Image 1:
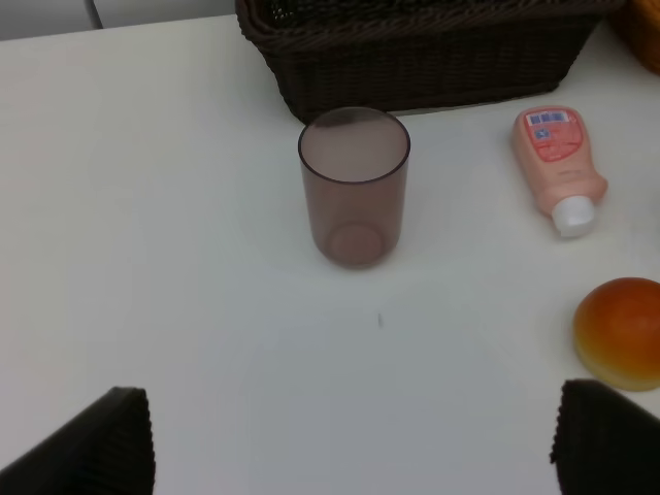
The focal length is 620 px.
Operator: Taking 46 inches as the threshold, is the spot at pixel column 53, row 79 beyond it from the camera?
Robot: No
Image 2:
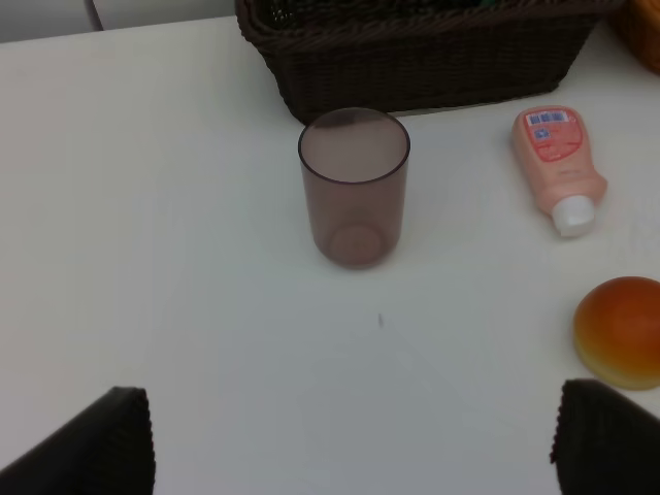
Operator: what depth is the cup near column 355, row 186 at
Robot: 14.1 inches
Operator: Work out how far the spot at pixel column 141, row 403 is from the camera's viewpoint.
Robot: 4.6 inches
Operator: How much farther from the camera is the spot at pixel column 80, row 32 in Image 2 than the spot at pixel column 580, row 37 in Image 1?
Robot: 6.7 inches
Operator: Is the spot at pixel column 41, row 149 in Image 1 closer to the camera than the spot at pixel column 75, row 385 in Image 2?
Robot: No
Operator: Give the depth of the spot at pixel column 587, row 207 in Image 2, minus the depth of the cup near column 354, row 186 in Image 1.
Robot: 2.7 inches
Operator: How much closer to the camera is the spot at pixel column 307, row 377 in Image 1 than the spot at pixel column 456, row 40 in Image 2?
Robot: 3.0 inches
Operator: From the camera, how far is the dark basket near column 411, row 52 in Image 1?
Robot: 18.4 inches
